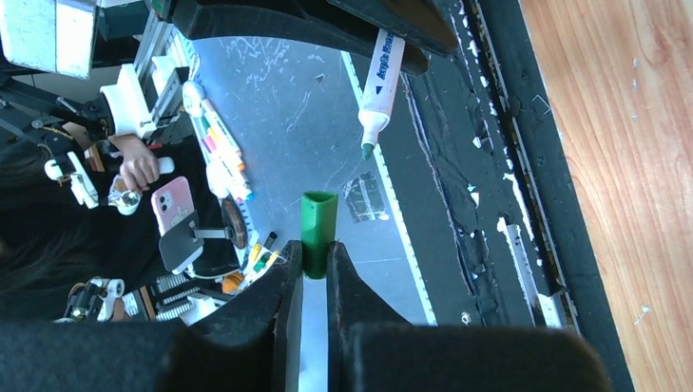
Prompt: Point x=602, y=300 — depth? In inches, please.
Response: 10.4 in

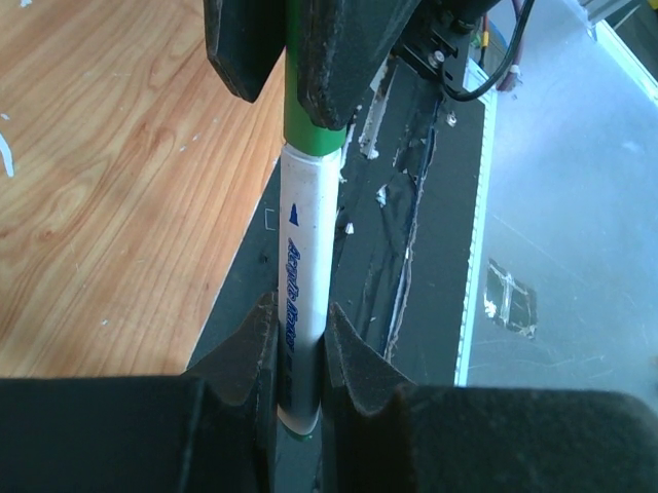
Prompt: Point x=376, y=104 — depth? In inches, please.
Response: 12.4 in

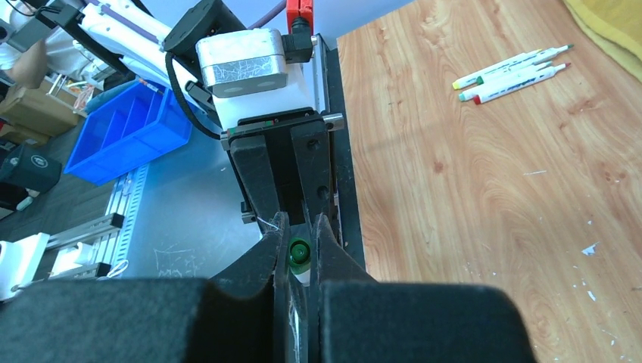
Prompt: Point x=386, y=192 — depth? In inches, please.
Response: 17.3 in

